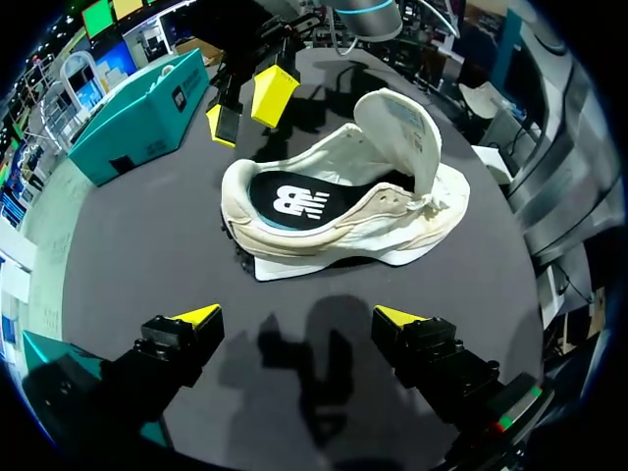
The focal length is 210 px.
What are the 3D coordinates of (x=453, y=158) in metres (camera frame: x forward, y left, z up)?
(0.292, -0.269, 0.140)

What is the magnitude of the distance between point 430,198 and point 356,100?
1.119 ft

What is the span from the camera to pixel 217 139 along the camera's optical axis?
13.8 cm

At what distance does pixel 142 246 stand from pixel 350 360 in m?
0.32

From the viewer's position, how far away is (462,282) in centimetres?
20.2

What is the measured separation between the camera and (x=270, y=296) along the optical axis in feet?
0.69

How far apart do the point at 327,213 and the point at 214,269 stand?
14.7 centimetres

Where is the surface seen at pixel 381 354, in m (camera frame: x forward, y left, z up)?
(0.179, -0.076, -0.124)

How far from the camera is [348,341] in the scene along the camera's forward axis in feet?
0.61

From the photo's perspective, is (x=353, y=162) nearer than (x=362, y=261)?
Yes

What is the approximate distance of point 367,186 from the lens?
20.7 cm

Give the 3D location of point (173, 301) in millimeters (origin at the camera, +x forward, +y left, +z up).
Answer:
(208, 165, -83)

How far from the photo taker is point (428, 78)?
5.730 ft

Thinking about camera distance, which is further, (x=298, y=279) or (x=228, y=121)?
(x=298, y=279)

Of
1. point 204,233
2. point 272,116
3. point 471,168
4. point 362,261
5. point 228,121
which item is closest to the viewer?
point 272,116

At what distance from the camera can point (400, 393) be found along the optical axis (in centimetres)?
15.5

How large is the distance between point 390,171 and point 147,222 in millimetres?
352

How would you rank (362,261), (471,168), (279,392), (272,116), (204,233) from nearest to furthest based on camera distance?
(272,116) → (279,392) → (362,261) → (204,233) → (471,168)

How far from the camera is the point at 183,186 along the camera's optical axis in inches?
11.25

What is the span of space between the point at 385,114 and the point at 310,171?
0.09m

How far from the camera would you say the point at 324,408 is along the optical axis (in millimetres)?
156

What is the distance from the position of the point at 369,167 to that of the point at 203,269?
8.69 inches
